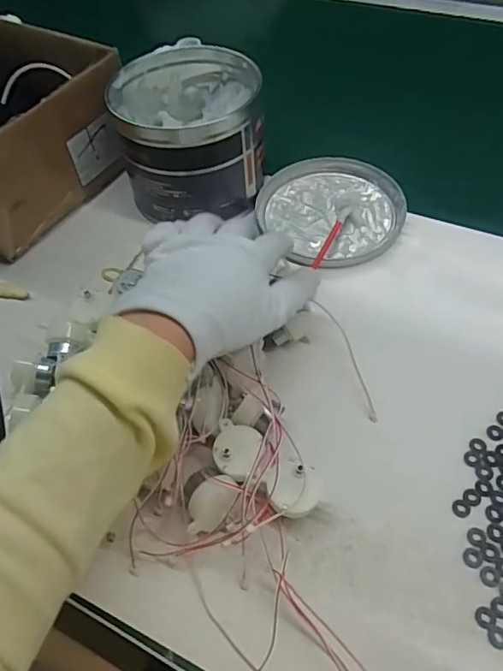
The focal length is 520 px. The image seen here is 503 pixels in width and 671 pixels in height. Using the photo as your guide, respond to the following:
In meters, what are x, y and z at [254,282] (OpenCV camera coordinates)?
(0.002, -0.032, 0.317)

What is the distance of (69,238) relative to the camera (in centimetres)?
47.4

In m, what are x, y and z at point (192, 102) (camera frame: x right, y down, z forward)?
(-0.058, -0.226, 0.503)

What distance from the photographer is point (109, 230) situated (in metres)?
0.473

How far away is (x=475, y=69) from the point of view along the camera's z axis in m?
0.863

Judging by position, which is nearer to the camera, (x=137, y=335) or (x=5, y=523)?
(x=5, y=523)

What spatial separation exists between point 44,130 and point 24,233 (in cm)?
8.7

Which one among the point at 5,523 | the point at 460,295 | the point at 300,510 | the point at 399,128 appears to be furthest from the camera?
the point at 399,128

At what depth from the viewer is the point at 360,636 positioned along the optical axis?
27.5cm

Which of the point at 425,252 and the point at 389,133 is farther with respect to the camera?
the point at 389,133

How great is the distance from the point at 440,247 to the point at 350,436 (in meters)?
0.190

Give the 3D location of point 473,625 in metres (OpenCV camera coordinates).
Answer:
(0.118, 0.153, 0.275)

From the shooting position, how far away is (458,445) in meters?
0.335

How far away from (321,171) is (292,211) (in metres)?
0.064

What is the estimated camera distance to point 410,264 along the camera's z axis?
16.79 inches

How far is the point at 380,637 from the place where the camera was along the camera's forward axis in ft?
0.900

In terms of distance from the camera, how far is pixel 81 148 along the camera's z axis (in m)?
0.466

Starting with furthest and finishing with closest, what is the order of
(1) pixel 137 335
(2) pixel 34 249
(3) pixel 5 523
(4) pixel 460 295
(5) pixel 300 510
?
(2) pixel 34 249, (4) pixel 460 295, (5) pixel 300 510, (1) pixel 137 335, (3) pixel 5 523

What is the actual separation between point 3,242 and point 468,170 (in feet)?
2.714

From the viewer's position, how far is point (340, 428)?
34.9 centimetres

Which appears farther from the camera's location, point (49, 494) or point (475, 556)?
point (475, 556)

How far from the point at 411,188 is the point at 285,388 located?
2.671 feet

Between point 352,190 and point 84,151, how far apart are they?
9.78 inches
